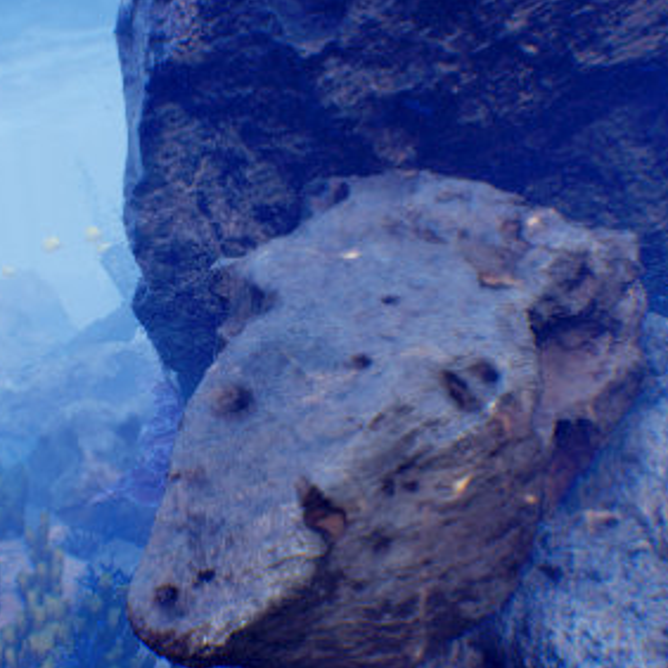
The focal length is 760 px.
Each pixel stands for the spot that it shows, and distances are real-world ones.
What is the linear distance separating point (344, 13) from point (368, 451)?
8.99 feet

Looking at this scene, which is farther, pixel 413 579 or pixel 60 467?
pixel 60 467

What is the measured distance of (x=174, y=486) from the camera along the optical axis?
3.53m

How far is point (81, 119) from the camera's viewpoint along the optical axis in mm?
60246

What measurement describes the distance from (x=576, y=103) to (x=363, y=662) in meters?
3.81

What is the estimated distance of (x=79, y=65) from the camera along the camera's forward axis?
36.7 metres

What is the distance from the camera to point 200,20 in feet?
16.1

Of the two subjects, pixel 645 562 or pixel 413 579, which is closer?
pixel 413 579

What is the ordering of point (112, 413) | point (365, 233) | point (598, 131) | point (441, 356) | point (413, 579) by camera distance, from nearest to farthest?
1. point (413, 579)
2. point (441, 356)
3. point (365, 233)
4. point (598, 131)
5. point (112, 413)

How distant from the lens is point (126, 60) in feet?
18.8

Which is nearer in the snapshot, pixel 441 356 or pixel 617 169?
pixel 441 356

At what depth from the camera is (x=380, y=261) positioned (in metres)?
4.64

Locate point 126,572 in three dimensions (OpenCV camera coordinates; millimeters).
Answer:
(-2740, 3092, 9599)

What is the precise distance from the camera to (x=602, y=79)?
206 inches

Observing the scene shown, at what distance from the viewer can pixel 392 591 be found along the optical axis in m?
3.80

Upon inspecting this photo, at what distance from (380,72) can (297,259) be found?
1349mm

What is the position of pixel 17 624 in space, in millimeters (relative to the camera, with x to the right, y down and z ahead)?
(-3330, 3036, 7547)

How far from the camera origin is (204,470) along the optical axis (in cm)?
358

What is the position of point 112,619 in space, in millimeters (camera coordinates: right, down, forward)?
(-2370, 3007, 7769)

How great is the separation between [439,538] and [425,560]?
0.13 m

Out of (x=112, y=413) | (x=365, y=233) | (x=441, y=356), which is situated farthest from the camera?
(x=112, y=413)

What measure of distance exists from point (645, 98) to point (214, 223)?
10.2 feet

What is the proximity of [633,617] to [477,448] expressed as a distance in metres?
1.02
